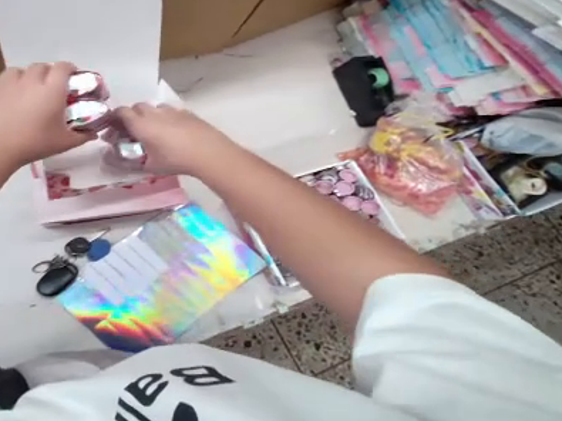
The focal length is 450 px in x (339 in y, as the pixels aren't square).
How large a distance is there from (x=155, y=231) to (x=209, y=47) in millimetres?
422

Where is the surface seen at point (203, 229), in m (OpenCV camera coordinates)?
(-0.114, 0.038, 0.680)

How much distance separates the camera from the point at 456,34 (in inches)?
28.05

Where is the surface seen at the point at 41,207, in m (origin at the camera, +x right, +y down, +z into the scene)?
(-0.314, 0.002, 0.555)

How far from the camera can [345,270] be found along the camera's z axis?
14.44 inches

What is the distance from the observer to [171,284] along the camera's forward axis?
64.7 centimetres

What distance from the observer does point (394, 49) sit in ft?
2.618

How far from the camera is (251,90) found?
76.7 centimetres

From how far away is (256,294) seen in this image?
699 millimetres

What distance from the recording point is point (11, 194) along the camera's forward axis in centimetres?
53.8

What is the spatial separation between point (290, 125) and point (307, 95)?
0.085 metres

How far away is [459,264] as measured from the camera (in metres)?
1.808

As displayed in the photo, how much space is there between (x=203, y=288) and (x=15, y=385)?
360 millimetres

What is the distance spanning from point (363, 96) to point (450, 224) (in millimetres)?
323

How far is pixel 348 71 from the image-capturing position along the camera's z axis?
0.794 meters

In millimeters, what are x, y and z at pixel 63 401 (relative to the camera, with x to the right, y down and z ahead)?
(-119, 138, 256)
